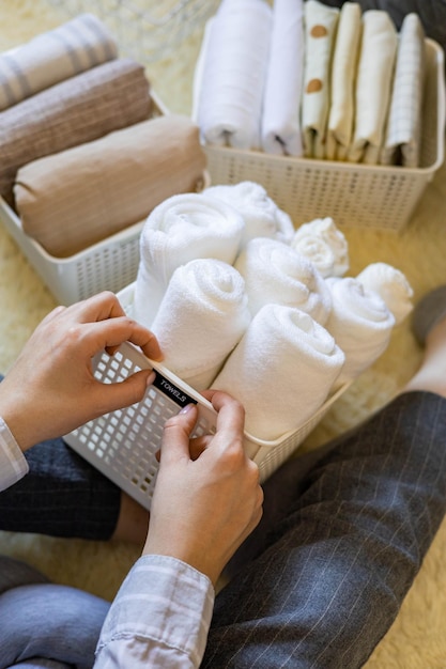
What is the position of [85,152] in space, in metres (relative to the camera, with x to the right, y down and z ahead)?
(-0.20, -0.26, 1.00)

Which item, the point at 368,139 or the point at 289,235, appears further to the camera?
the point at 368,139

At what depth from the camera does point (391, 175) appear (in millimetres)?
1188

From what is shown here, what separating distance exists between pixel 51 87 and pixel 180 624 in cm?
83

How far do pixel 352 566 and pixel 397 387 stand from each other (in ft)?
1.53

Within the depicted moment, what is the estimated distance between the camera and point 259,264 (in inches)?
31.2

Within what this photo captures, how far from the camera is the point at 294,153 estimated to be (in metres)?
1.17

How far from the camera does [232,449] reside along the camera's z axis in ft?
2.22

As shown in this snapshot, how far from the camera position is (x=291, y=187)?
1229 millimetres

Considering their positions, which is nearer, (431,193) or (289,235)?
(289,235)

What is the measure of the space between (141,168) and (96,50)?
25cm

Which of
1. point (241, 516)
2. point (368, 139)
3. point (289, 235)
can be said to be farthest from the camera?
point (368, 139)

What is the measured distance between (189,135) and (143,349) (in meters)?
0.43

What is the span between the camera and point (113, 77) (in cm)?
107

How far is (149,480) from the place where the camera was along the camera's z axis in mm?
901

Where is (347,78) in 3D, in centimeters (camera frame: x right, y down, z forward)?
(21, -43, 116)

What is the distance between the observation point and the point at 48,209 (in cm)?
96

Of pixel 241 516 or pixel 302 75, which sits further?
pixel 302 75

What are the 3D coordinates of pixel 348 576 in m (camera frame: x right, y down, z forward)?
(0.14, 0.27, 0.78)

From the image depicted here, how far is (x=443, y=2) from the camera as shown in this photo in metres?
1.25

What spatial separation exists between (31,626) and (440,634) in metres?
0.57

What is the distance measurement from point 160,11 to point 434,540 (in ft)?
3.91

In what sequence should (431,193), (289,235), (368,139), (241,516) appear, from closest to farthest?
(241,516), (289,235), (368,139), (431,193)
